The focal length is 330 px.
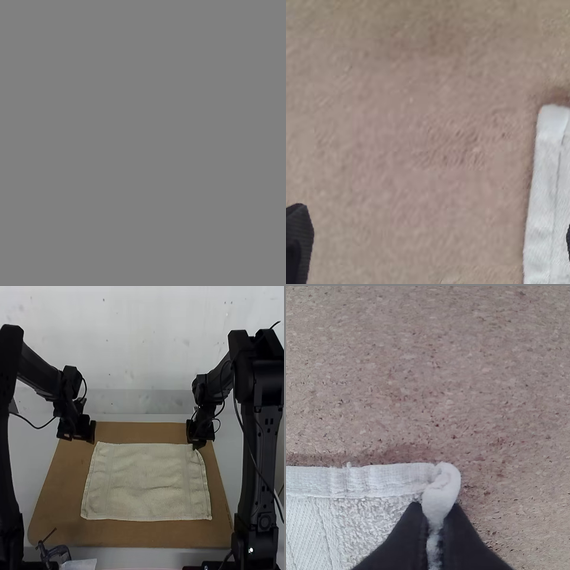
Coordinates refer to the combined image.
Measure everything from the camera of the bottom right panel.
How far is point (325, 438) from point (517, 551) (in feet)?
0.252

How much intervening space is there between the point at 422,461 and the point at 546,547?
0.183 ft

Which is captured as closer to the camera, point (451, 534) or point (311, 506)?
point (451, 534)

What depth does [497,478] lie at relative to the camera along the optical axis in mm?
100

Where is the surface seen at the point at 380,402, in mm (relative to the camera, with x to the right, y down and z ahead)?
(-14, -8, 98)

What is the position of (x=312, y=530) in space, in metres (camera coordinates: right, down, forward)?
(-0.042, 0.036, 0.106)

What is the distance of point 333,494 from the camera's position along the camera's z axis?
101 mm

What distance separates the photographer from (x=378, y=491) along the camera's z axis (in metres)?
0.100

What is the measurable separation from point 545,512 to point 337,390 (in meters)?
0.079

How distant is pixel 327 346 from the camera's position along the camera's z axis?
3.77 inches

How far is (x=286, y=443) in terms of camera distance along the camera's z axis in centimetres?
10.2

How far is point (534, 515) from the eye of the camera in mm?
102

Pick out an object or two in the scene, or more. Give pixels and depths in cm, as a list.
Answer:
- towel (377, 481): 9.9 cm

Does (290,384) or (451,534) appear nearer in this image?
(451,534)

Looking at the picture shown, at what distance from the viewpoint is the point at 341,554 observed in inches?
4.22

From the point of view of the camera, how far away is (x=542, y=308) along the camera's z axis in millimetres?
90

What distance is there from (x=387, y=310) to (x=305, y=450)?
0.053m

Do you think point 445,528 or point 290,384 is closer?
point 445,528
